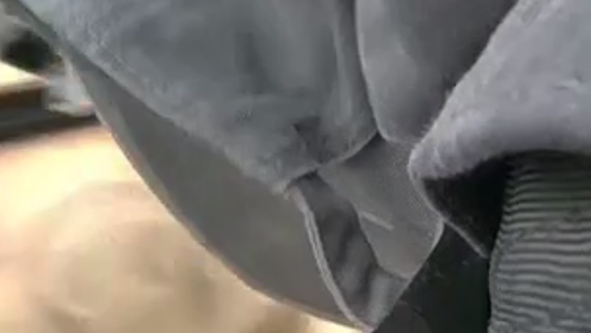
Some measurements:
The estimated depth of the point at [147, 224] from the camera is 0.40 m.
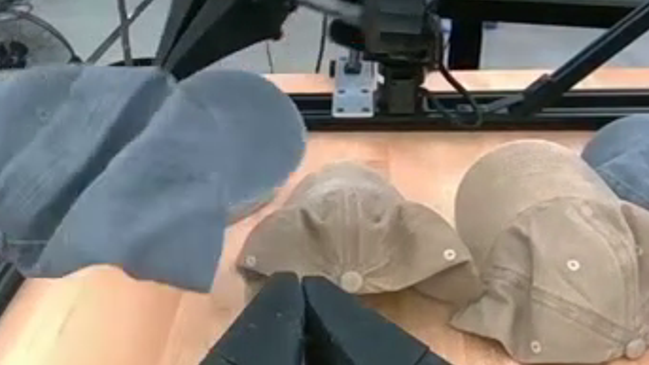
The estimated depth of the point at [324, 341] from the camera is 0.08 m.
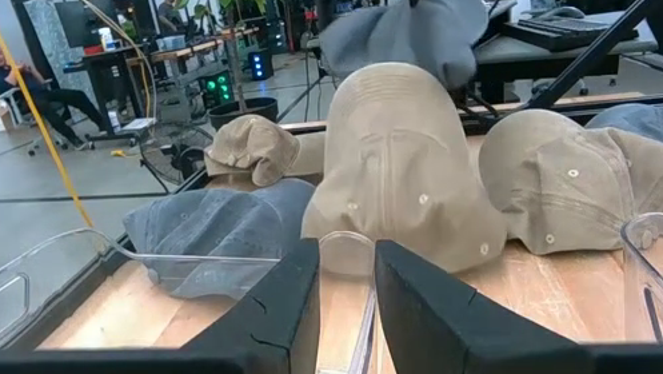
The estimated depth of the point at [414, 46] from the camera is 0.49 m.
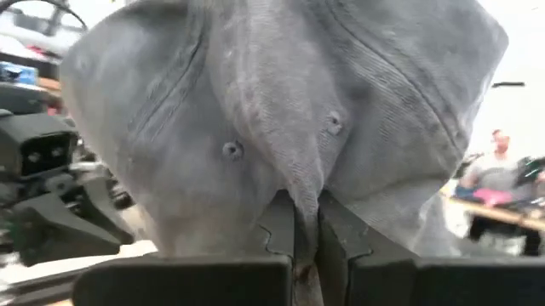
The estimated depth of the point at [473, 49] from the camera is 0.10 m.
